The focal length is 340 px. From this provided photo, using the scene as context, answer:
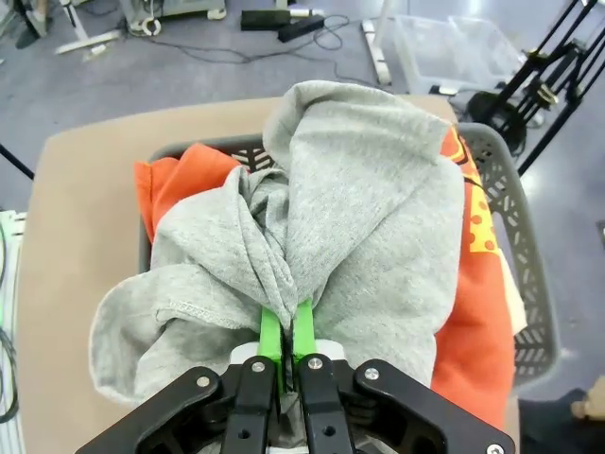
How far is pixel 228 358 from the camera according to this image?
133 millimetres

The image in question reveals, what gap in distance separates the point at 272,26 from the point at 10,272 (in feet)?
5.605

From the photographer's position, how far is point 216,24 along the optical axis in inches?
66.07

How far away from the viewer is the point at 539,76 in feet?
2.460

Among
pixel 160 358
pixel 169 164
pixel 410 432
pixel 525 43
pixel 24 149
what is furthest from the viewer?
pixel 525 43

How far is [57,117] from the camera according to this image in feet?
4.748

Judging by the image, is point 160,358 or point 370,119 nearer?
point 160,358

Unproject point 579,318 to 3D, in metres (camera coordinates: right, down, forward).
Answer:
(1.280, 0.385, 1.197)

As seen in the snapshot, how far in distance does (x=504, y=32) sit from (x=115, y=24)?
262.2cm

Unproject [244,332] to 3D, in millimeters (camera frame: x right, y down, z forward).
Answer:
(-24, 41, 139)

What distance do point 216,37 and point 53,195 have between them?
64.43 inches

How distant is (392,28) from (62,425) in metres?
2.081

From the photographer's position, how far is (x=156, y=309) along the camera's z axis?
0.439 feet

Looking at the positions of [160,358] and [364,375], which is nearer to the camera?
[364,375]

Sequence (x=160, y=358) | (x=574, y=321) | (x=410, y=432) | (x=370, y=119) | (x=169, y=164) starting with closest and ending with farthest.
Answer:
(x=410, y=432) → (x=160, y=358) → (x=370, y=119) → (x=169, y=164) → (x=574, y=321)

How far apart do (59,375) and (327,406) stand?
37.6 centimetres

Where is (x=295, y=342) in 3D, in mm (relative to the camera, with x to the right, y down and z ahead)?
(-3, 38, 117)

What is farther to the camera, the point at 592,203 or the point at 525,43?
the point at 525,43

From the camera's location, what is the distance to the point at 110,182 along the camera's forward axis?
0.379m

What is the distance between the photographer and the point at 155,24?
1.606 meters

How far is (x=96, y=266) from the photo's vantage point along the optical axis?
1.129ft

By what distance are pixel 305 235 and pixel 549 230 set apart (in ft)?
5.462

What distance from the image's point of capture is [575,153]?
150.7cm
